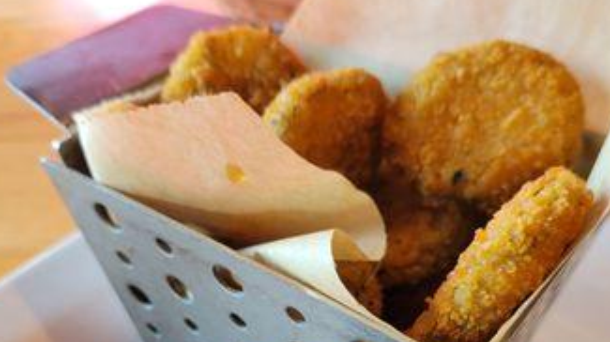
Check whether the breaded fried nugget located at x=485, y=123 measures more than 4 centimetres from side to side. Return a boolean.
true
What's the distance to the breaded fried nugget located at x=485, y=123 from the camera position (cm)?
34.3 centimetres
